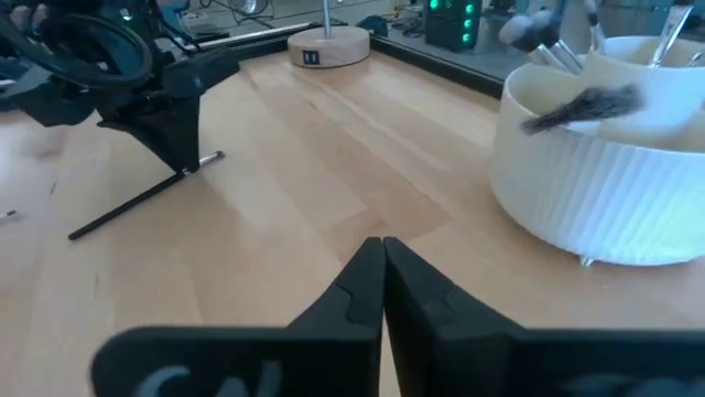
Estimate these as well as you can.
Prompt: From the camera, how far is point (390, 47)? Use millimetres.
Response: ~474 millimeters

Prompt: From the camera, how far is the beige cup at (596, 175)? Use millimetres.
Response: ~165 millimeters

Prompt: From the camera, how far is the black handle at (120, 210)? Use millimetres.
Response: ~249 millimeters

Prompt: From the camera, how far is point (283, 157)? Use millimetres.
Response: ~298 millimeters

